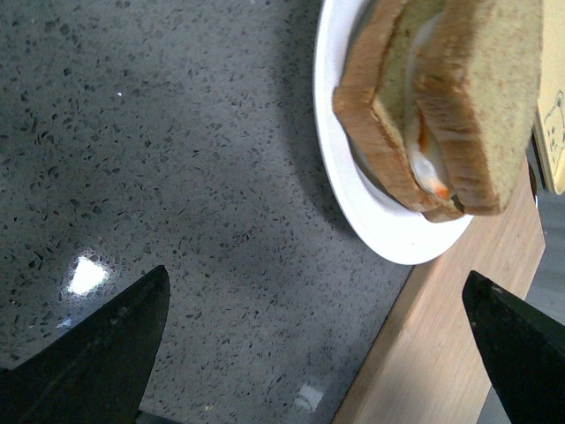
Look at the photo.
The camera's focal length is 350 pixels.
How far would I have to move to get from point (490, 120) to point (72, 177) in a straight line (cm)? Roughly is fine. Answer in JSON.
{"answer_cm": 17}
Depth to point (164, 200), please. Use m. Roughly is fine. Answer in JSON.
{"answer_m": 0.14}
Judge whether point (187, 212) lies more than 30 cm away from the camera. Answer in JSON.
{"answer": false}
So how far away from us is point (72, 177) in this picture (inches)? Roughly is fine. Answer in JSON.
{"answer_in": 5}
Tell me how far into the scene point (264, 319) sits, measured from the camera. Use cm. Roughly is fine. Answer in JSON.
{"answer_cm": 18}
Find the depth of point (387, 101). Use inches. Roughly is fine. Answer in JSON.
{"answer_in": 6}
